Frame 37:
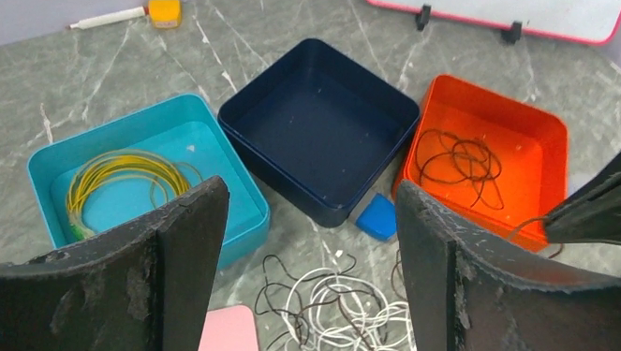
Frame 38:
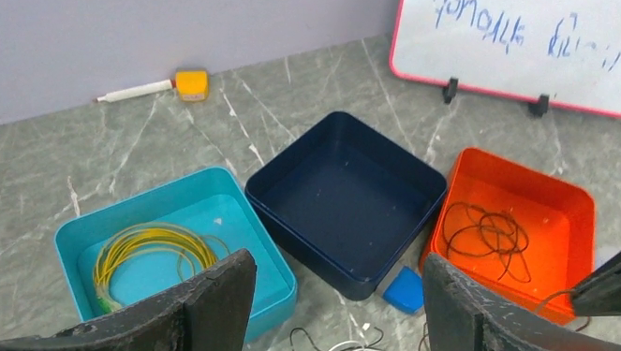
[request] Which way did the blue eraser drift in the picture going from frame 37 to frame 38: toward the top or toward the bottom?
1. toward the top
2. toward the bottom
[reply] 2
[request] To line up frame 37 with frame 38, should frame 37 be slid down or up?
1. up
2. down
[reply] 2
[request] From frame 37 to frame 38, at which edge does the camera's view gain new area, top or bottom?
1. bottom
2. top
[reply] 2
